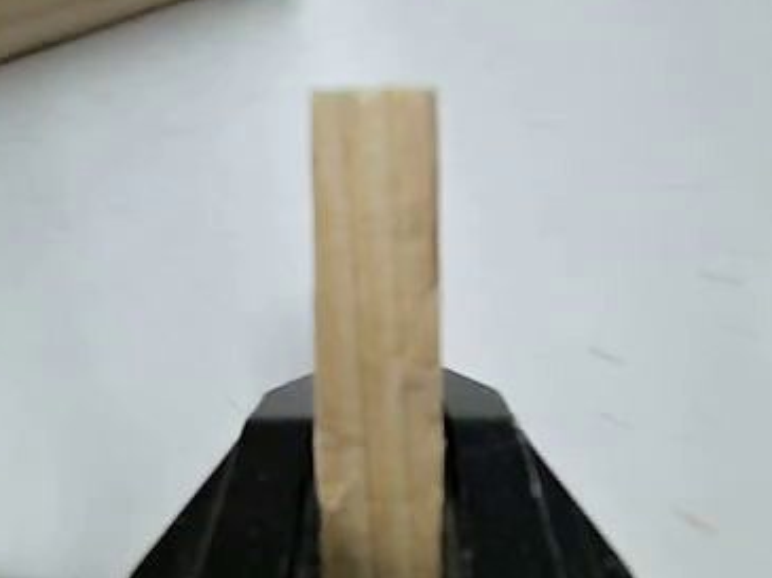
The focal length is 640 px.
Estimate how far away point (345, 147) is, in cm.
6.2
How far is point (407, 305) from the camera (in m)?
0.063
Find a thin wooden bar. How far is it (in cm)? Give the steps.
Pixel: (377, 236)
Edges: (314, 437), (443, 437)
Apparent size = 443 - 314 = 129 px
Real size: about 1.3 cm
Distance = focal length * real size / apparent size = 640 * 1.3 / 129 = 6.4 cm
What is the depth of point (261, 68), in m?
0.133
